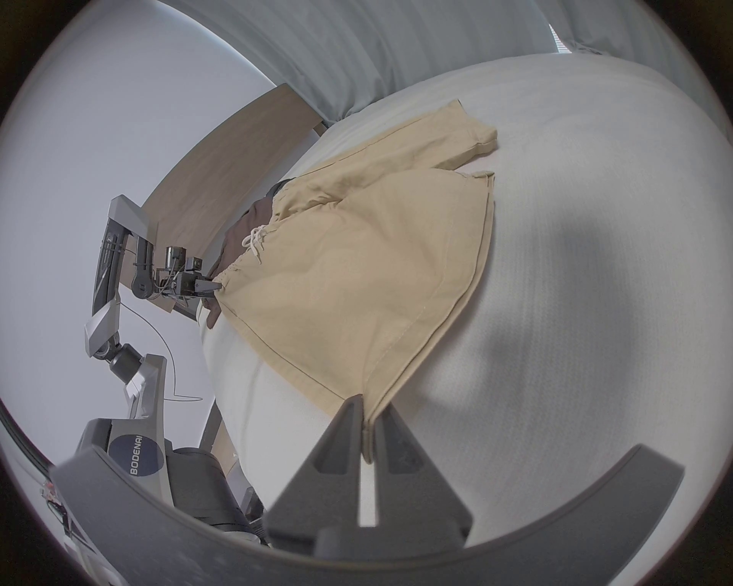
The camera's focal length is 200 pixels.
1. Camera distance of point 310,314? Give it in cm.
18.9 cm
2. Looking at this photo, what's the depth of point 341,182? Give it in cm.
25.5 cm
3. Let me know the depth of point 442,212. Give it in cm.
14.0 cm
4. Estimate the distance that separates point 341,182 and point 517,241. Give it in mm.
231 mm
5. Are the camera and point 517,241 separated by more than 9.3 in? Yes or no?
No
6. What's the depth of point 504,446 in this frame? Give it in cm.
6.9 cm
